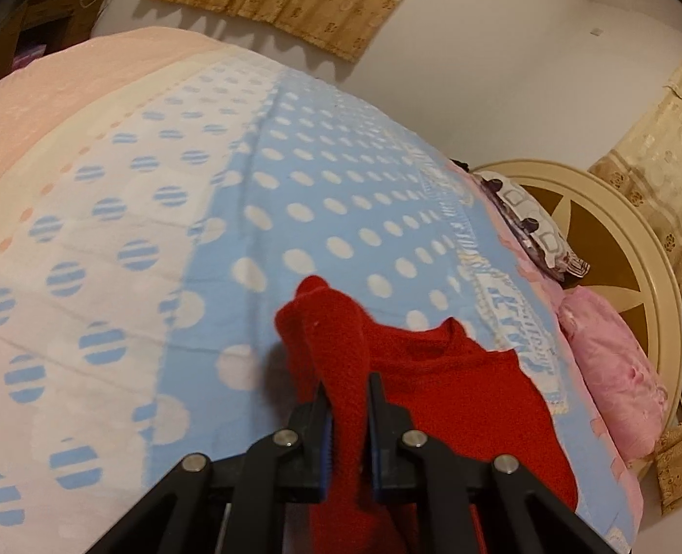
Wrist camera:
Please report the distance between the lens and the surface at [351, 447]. 8.3 centimeters
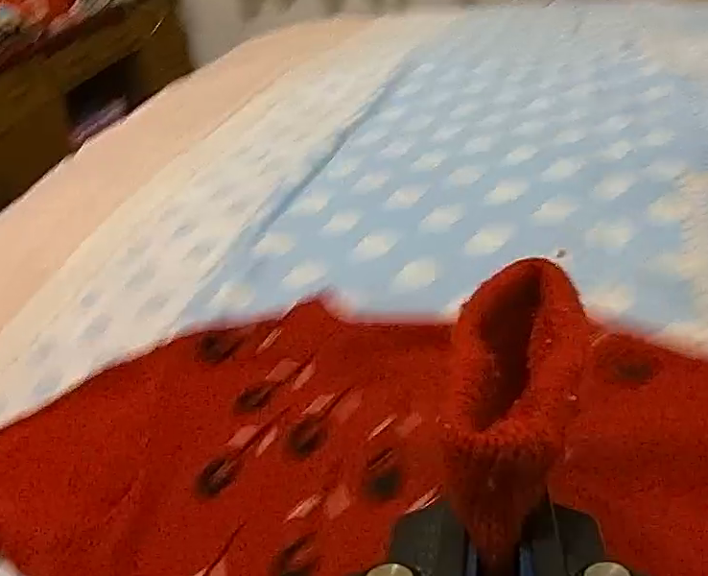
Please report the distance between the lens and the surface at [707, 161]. 45.5 centimeters
